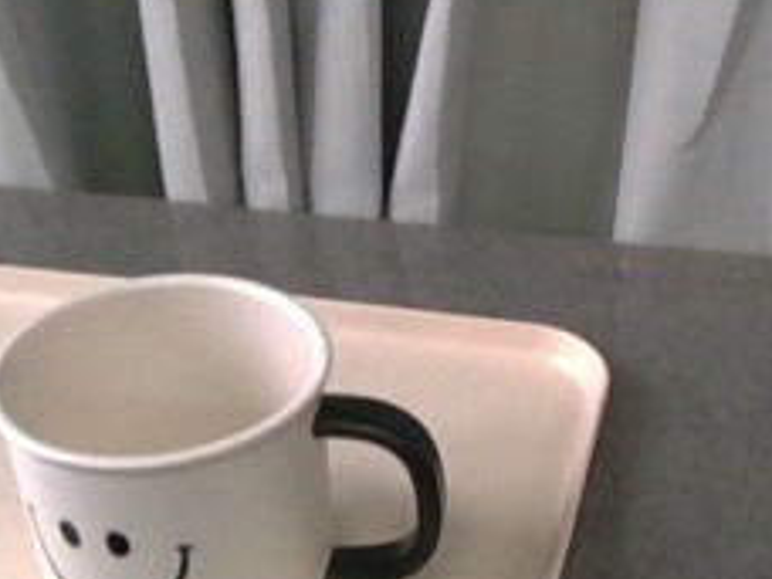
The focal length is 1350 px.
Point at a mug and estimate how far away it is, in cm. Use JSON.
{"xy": [160, 411], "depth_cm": 42.7}
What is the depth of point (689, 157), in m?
0.577
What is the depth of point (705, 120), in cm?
56.1
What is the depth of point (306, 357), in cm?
38.0
